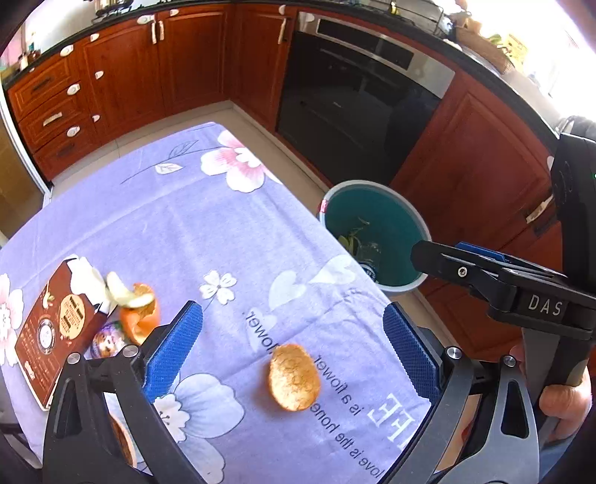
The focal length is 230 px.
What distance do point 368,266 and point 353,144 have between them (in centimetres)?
44.2

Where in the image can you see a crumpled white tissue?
(87, 277)

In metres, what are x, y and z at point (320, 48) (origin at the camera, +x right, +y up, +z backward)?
(0.100, 0.655, -0.562)

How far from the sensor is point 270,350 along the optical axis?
0.208 m

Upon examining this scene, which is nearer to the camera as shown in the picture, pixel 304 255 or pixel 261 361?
pixel 261 361

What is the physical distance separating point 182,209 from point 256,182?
4.31 inches

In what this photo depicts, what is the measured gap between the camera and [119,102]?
756 mm

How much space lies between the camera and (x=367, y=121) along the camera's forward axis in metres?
0.606

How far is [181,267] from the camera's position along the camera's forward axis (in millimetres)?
235

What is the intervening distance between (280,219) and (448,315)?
748 millimetres

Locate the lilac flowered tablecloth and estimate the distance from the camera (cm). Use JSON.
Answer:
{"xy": [208, 223], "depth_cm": 27.1}

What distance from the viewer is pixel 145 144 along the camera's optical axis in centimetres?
100.0

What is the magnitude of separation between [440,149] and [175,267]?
62.0 centimetres

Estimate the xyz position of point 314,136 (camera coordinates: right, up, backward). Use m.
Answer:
(0.092, 0.422, -0.841)

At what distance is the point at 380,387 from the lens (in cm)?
20.0

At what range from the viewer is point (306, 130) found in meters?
0.858

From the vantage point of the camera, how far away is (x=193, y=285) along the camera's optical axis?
0.749ft

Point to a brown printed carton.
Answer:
[48,331]

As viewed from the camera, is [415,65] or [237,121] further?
[237,121]

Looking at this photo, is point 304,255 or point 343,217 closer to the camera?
point 304,255
